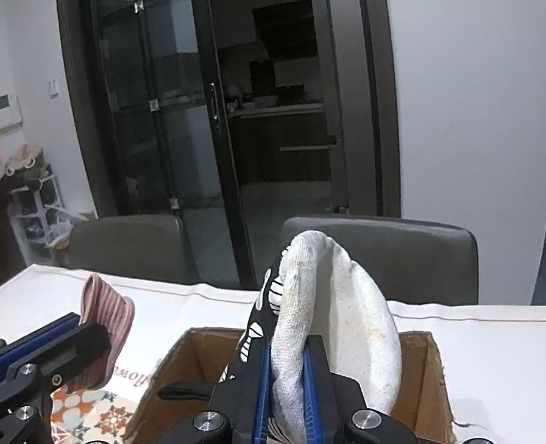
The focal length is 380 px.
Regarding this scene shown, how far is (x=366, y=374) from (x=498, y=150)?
1.273m

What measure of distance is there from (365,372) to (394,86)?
4.024 feet

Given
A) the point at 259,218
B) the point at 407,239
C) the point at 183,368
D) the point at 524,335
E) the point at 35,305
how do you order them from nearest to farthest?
the point at 183,368 → the point at 524,335 → the point at 407,239 → the point at 35,305 → the point at 259,218

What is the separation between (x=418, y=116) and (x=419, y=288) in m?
0.803

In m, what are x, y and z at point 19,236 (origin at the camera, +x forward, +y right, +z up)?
(1.900, -1.536, -0.059)

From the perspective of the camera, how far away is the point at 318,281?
0.136 meters

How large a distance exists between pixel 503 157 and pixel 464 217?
0.270 metres

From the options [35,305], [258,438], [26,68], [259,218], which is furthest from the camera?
[259,218]

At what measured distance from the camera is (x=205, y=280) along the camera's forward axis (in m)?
1.993

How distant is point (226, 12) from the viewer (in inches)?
126.37

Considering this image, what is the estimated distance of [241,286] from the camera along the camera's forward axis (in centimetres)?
192.5

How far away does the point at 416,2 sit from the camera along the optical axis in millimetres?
1020

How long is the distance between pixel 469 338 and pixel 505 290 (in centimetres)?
105.9

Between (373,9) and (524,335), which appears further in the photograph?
(373,9)

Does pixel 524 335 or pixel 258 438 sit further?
pixel 524 335

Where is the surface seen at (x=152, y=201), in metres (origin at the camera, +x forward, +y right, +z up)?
(1.901, -0.630, 0.112)

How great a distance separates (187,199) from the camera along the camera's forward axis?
1.822 meters

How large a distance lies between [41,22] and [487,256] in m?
2.428

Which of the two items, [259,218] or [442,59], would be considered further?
[259,218]

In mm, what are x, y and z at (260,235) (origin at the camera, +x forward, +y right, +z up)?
(2573, -85, -89)

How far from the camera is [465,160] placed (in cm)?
116.9

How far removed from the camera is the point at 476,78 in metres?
1.046

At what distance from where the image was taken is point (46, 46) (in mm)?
1598
